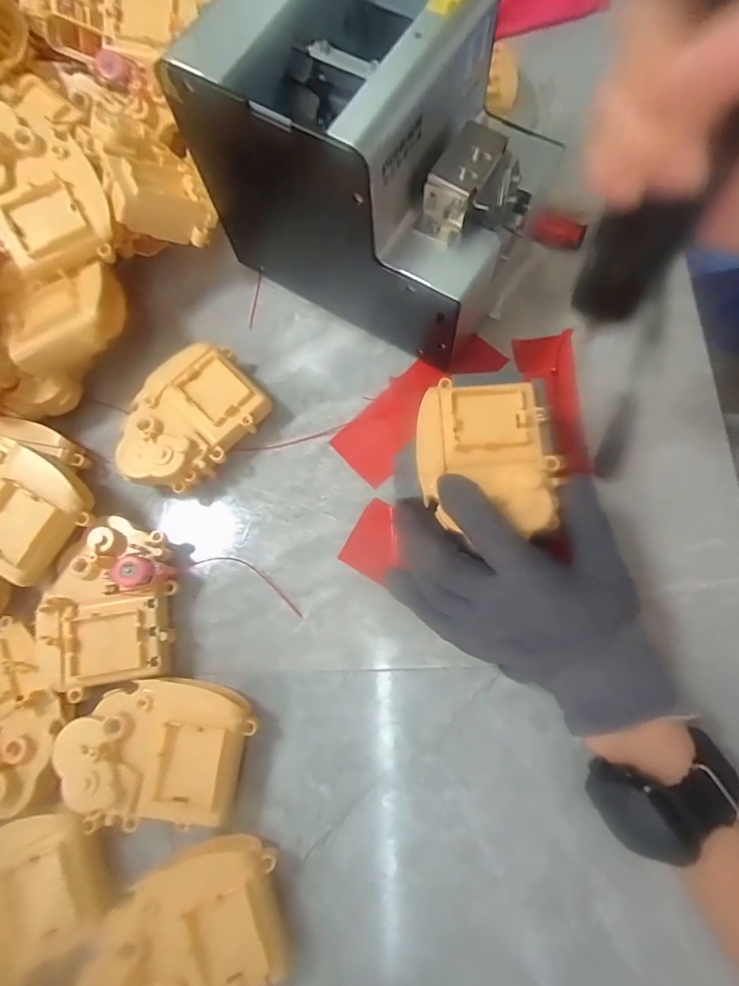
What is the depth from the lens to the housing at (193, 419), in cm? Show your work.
Edges: (121, 475), (235, 361)
Physical span parallel to the image plane ≈ 10.8 cm
Span in pixels = √((235 − 121)² + (475 − 361)²) = 161 px
Focal length ≈ 490 px
Distance from the camera = focal length × physical span / span in pixels = 490 × 10.8 / 161 = 32.9 cm
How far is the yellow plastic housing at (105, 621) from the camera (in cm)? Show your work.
Edges: (103, 517), (103, 686)
Physical span parallel to the image plane ≈ 10.2 cm
Span in pixels = 686 − 517 = 169 px
Distance from the camera = focal length × physical span / span in pixels = 490 × 10.2 / 169 = 29.6 cm
